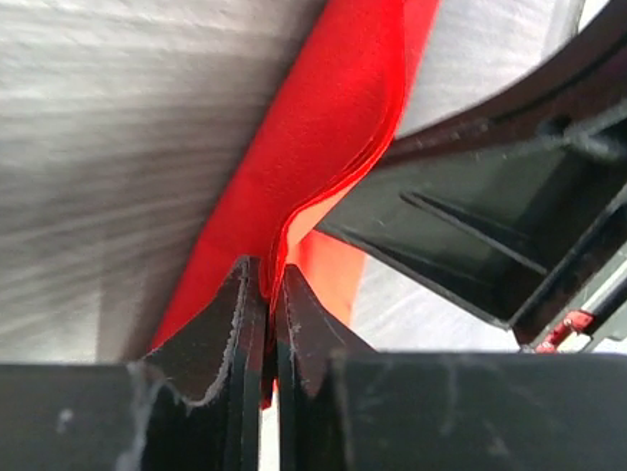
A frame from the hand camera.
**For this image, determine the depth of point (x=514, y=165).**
Approximately 16.6 centimetres.

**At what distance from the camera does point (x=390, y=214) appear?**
Somewhere near 17.7 centimetres.

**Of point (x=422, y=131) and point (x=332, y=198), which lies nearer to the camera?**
Going with point (x=332, y=198).

